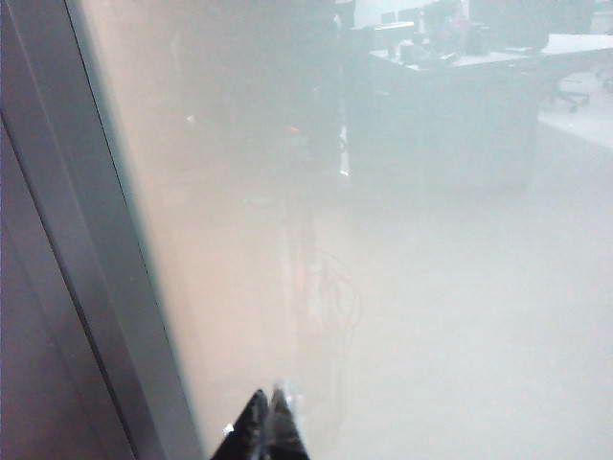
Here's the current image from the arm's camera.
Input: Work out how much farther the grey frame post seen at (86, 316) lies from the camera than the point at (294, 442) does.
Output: Around 10.4 inches deeper.
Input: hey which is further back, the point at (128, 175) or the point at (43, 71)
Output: That would be the point at (128, 175).
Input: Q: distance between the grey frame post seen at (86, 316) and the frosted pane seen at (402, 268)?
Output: They're about 9.8 inches apart.
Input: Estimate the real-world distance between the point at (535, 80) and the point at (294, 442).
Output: approx 10.6 inches
